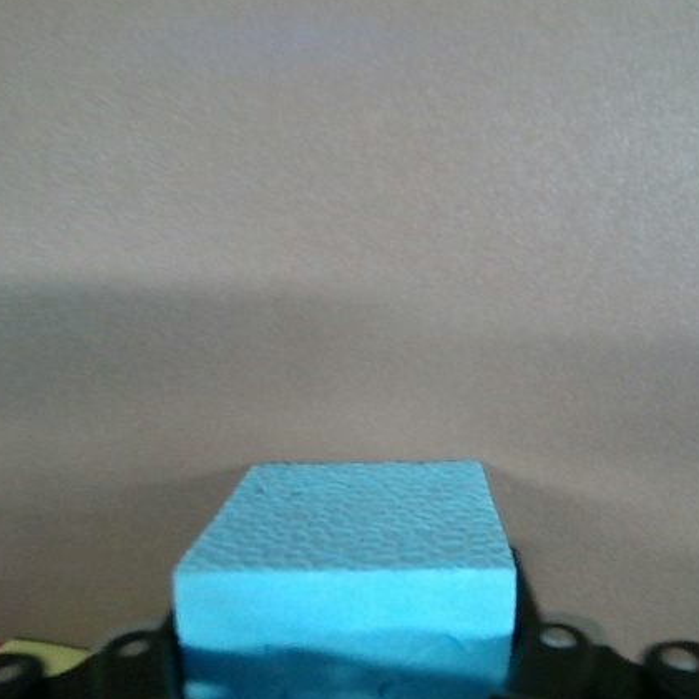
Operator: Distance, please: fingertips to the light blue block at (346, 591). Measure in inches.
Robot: 2.2in.
